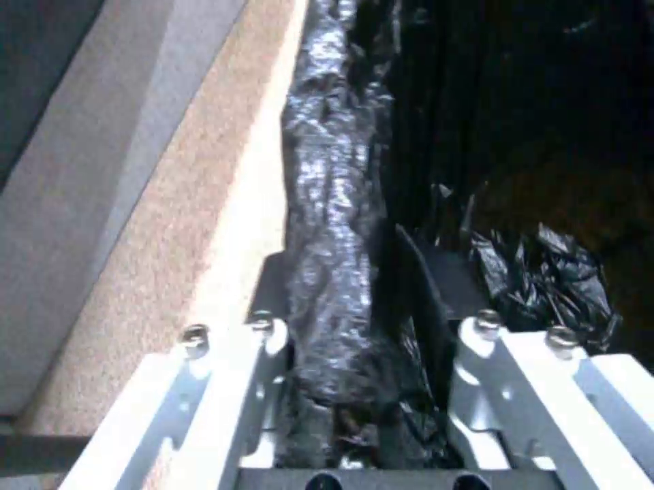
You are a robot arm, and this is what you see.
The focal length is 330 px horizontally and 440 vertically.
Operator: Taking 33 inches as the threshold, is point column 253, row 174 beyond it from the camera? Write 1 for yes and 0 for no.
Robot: 0
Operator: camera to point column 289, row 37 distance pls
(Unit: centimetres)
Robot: 48.1 centimetres
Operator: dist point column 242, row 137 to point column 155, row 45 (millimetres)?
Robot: 140 millimetres
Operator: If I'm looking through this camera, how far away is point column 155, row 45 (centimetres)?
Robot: 42.9 centimetres
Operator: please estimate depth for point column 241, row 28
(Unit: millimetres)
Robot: 507 millimetres
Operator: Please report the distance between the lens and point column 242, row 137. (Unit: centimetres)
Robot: 44.3 centimetres
